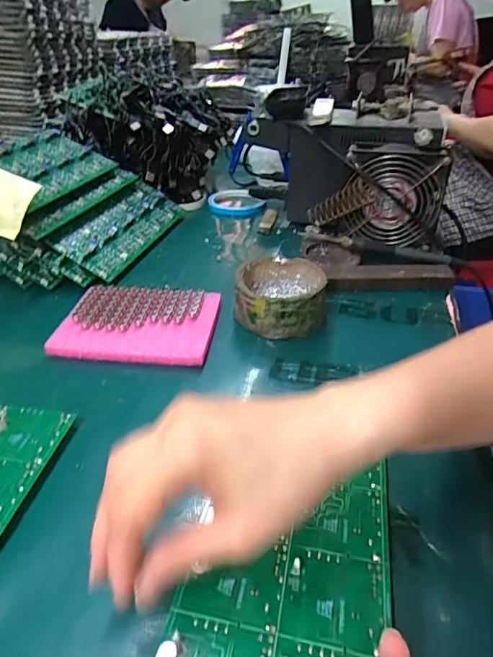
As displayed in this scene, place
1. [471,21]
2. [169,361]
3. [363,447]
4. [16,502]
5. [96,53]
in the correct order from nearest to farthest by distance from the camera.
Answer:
[363,447]
[16,502]
[169,361]
[96,53]
[471,21]

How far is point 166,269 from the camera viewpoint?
552mm

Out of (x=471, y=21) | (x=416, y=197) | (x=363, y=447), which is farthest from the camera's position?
(x=471, y=21)

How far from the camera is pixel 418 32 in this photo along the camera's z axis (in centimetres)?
224.5

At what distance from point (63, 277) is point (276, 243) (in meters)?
0.275

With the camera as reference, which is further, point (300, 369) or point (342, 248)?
point (342, 248)

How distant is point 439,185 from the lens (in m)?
0.522

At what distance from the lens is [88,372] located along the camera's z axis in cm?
39.2

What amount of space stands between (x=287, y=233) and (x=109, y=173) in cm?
25.5

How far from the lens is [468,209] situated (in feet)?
3.368

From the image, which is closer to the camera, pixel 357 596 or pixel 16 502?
pixel 357 596

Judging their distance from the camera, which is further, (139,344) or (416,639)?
(139,344)

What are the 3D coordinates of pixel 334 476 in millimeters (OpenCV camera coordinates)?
(41, 69, 207)

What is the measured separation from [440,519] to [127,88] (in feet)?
2.188

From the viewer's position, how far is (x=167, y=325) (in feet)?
1.391

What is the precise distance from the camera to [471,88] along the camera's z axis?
1.005m

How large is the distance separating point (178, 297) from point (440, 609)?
0.332 m

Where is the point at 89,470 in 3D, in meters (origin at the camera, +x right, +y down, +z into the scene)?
(-0.107, 0.097, 0.304)

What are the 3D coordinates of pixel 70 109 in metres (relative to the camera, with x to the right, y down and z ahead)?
(-0.268, -0.334, 0.679)

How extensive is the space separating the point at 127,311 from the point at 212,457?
0.270 metres

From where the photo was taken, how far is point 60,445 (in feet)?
1.032

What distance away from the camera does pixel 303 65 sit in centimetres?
104.3

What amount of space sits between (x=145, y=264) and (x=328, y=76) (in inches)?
31.97
